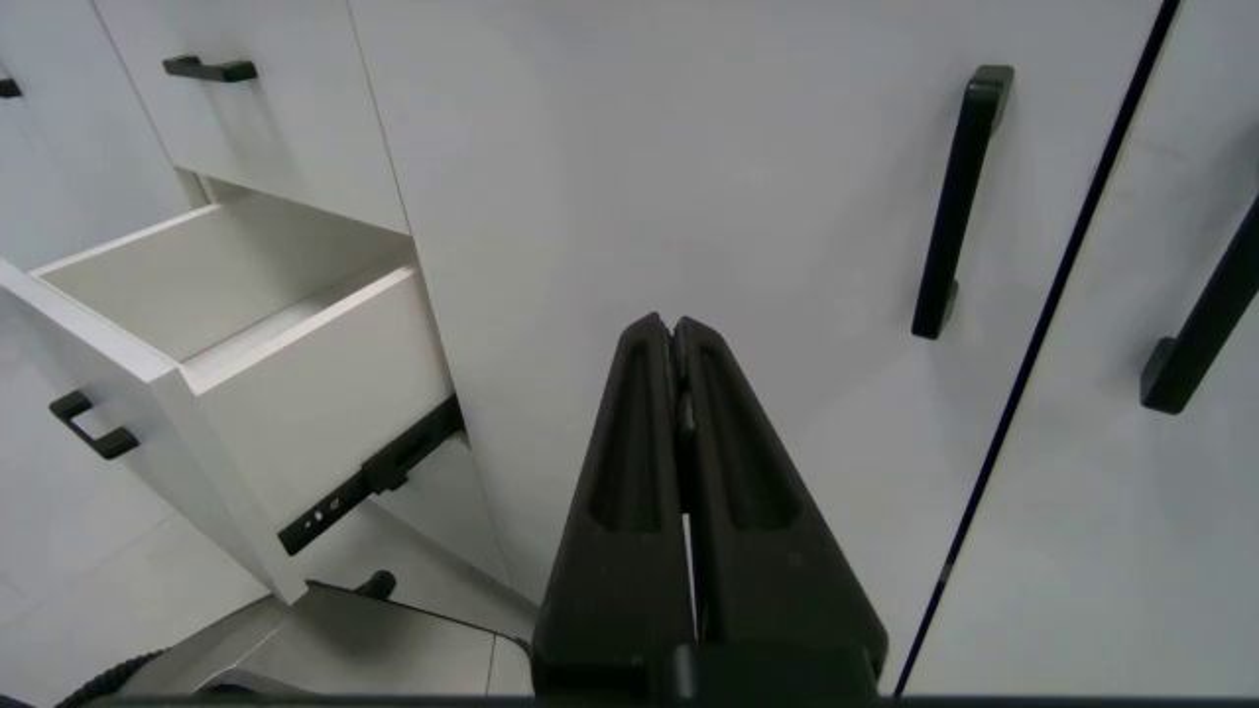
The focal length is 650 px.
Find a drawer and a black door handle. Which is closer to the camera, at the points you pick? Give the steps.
Drawer: pixel (278, 130), depth ≈ 49.7 cm
Black door handle: pixel (990, 81), depth ≈ 20.2 cm
Compare the depths: 20.2 < 49.7
Closer to the camera: black door handle
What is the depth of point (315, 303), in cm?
73.6
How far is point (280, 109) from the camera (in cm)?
47.9
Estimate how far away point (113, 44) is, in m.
0.585
